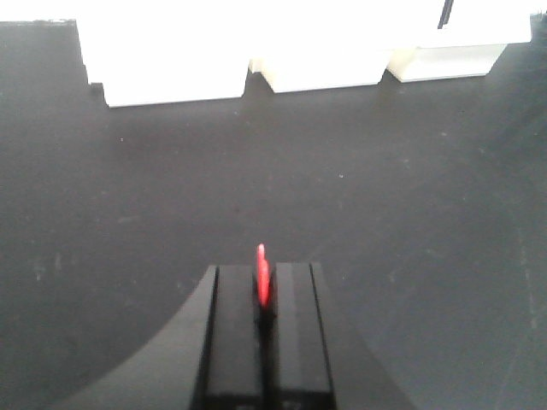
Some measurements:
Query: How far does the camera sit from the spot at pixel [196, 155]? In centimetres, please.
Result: 36.0
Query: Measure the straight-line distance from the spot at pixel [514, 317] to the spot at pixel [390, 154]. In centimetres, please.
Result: 17.2
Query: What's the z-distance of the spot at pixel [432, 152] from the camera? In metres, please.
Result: 0.400
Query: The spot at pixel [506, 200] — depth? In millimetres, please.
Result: 356
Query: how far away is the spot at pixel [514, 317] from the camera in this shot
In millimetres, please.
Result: 268
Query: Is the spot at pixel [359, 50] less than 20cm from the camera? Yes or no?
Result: No
